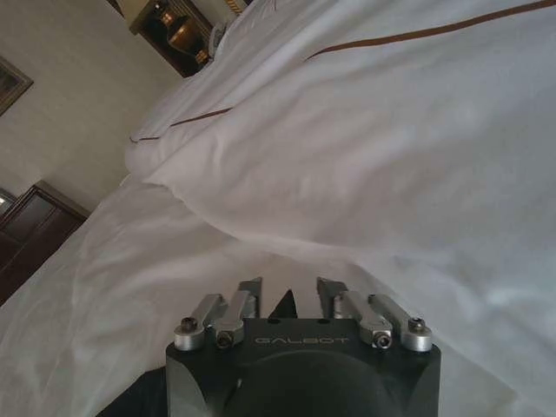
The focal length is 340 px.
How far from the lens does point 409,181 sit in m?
0.170

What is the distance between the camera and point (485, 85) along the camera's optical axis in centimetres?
15.3

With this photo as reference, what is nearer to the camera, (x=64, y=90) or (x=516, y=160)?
(x=516, y=160)

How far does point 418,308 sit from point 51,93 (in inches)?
138.22

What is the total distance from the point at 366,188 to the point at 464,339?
88 mm

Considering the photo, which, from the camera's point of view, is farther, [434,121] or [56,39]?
[56,39]

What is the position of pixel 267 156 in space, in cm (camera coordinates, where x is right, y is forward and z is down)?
(-0.6, 28.2, -4.5)

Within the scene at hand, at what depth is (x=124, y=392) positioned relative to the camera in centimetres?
32.8

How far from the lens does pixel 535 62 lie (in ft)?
0.462

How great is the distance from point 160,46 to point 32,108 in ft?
3.987

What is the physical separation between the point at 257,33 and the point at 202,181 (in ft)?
0.991

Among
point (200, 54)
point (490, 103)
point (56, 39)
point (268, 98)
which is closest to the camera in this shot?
point (490, 103)

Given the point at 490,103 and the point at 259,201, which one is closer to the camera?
the point at 490,103

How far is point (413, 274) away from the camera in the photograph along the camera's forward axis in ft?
0.563

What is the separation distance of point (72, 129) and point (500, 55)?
346.6cm

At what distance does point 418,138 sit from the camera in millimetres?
171

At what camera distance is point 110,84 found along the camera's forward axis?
3.076 metres

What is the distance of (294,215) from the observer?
248mm

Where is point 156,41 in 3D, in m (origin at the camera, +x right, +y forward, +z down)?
(-1.088, 3.122, -1.569)

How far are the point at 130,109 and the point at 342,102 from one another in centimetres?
339.4

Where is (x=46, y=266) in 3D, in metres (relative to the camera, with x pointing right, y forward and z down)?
(-0.821, 1.215, 0.200)

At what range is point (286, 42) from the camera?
1.156ft

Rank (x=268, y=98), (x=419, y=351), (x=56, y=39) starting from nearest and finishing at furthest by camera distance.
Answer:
(x=419, y=351), (x=268, y=98), (x=56, y=39)
